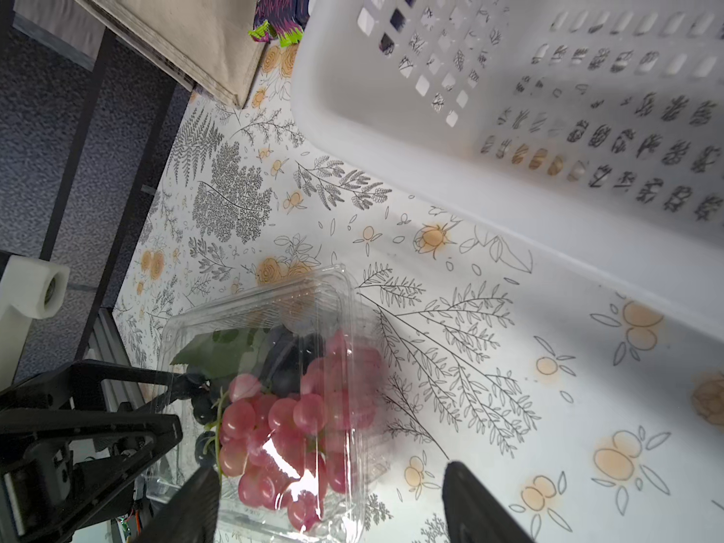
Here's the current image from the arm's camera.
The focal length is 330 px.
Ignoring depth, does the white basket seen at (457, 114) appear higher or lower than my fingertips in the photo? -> higher
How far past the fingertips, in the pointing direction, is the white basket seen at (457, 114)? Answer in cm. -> 14.3
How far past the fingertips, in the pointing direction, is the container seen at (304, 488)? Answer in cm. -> 4.4
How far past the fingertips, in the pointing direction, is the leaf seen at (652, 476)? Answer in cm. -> 2.6
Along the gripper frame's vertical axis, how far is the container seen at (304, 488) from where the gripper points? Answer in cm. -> down: 6.7
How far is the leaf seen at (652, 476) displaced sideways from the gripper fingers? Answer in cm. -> right: 13.0
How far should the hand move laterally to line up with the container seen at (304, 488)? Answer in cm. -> left: 1.2
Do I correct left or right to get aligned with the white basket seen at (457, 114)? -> right
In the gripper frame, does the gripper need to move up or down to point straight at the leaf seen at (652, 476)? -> down
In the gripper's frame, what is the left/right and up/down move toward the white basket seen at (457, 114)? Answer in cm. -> right: 7.1, up: 9.0
